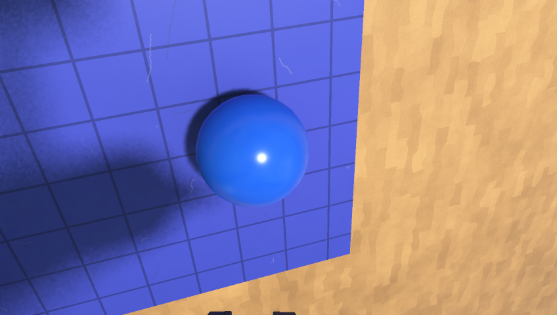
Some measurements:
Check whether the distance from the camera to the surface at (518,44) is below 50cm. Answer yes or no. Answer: Yes
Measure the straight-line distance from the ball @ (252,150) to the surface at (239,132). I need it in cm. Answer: 1.2cm
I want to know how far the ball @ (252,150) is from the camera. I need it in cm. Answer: 23.5cm
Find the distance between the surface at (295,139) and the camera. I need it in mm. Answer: 246mm
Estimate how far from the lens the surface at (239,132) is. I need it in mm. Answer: 237mm
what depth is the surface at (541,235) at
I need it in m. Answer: 0.477m
